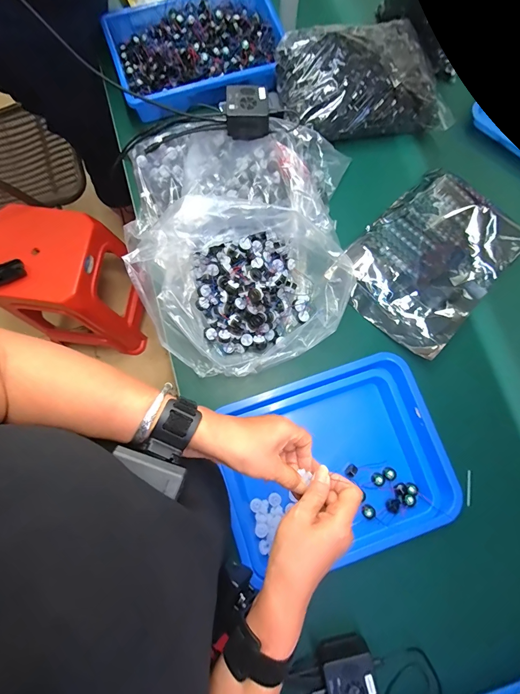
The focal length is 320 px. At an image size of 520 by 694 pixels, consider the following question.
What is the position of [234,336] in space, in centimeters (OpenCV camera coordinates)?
(-4.6, -1.9, 56.8)

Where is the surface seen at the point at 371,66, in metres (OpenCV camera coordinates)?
(0.216, -0.544, 0.620)

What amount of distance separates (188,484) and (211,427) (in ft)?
0.219

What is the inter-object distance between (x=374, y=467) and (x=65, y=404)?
0.502 meters

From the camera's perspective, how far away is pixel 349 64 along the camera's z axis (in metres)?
0.620

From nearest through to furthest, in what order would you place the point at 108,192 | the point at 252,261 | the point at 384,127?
1. the point at 252,261
2. the point at 384,127
3. the point at 108,192

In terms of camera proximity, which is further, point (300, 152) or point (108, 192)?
point (108, 192)

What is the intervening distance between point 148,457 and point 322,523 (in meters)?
0.177

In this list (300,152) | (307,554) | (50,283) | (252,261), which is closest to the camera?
(307,554)

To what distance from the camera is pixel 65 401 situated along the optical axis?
26.7 centimetres

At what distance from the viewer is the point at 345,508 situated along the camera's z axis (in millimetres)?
316

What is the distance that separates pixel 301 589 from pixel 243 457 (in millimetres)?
126

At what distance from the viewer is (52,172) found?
111.6 centimetres

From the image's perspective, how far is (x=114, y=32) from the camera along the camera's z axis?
711 millimetres

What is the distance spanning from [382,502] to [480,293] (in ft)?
1.405

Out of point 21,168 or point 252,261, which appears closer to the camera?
point 252,261

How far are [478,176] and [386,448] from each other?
0.668 metres

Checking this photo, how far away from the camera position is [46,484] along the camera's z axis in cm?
18.1

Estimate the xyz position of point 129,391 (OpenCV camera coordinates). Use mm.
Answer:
(-117, 40, 286)

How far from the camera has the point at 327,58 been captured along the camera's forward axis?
62.4cm

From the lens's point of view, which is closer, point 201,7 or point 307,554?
point 307,554

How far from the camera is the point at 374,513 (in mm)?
540

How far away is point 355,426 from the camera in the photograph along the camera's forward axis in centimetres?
58.1
